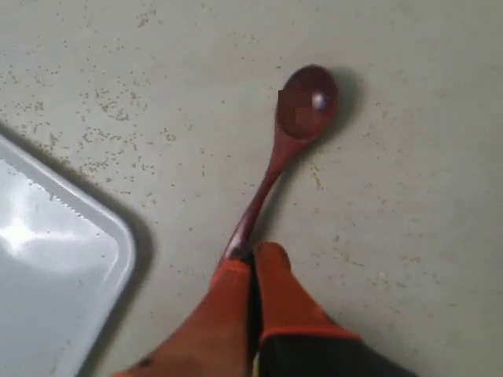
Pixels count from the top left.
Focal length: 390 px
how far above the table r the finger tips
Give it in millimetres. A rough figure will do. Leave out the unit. 145
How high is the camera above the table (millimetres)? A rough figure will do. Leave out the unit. 264
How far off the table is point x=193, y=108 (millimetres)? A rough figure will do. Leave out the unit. 0
